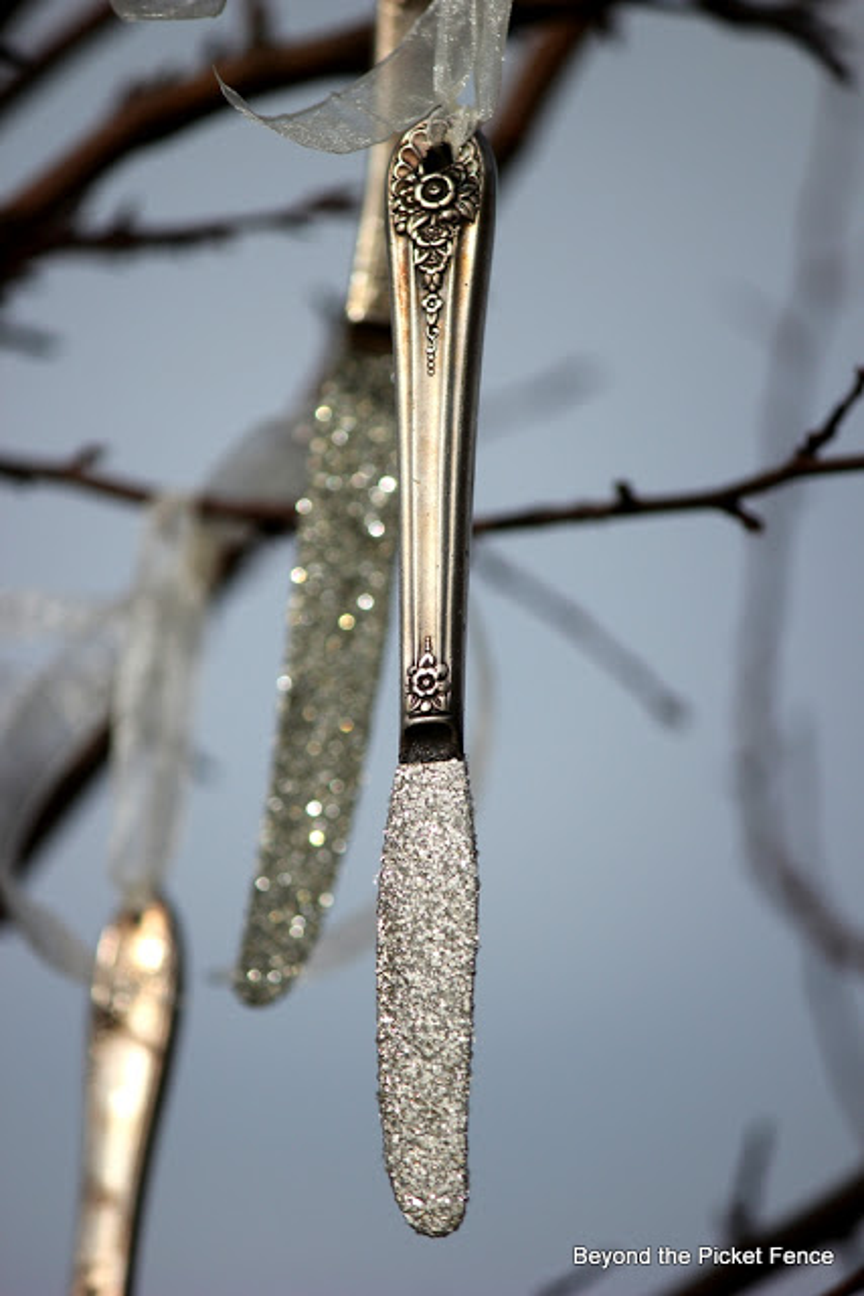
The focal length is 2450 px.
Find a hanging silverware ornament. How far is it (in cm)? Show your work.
Pixel: (436, 673)
Edges: (419, 1232), (436, 130)
Apparent size = √((436 - 419)² + (1232 - 130)²) = 1102 px
Actual size ≈ 21.5 cm
Depth = focal length · actual size / apparent size = 2450 · 21.5 / 1102 = 47.8 cm
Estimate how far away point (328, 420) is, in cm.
66.9
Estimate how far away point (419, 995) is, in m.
0.47
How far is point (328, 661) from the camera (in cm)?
67.1
